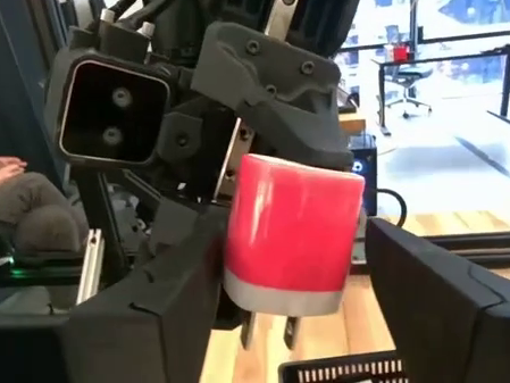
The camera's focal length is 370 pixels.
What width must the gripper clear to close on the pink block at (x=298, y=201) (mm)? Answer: 30 millimeters
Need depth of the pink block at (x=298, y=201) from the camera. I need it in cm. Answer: 8.2 centimeters
